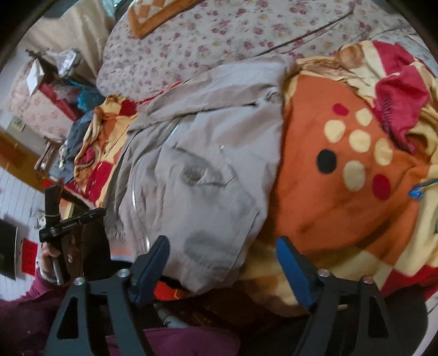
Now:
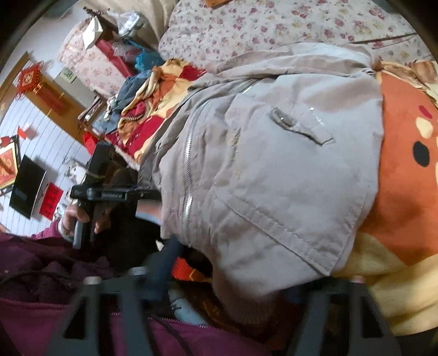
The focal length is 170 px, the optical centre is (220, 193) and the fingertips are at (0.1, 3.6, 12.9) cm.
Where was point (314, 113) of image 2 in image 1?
[224, 152]
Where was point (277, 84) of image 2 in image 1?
[194, 126]
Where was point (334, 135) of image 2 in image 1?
[237, 172]
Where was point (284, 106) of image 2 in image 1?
[200, 150]
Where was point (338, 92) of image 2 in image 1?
[242, 126]
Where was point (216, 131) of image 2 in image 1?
[149, 187]
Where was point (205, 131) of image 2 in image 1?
[142, 189]
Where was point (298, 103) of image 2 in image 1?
[211, 144]
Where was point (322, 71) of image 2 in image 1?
[231, 103]
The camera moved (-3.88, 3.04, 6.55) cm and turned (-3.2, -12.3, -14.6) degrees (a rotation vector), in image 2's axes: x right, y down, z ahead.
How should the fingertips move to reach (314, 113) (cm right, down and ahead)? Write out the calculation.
Match in image 1: (224, 152)
Lens distortion: too large to triangulate
Estimated depth ≈ 15.7 cm
Right of the camera ≈ 10.9 cm
Down from the camera ≈ -9.3 cm
From the fingertips = (right, down, depth) − fingertips = (10.9, -9.3, 15.7) − (0.1, 3.6, 12.9) = (10.8, -12.9, 2.8) cm
Between the fingers? no
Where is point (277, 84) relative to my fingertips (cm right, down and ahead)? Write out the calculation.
Match in image 1: (194, 126)
Lens distortion: too large to triangulate
Estimated depth ≈ 20.3 cm
Right of the camera ≈ 8.6 cm
Down from the camera ≈ -16.4 cm
From the fingertips = (right, down, depth) − fingertips = (8.6, -16.4, 20.3) − (0.1, 3.6, 12.9) = (8.5, -20.0, 7.4) cm
Between the fingers? no
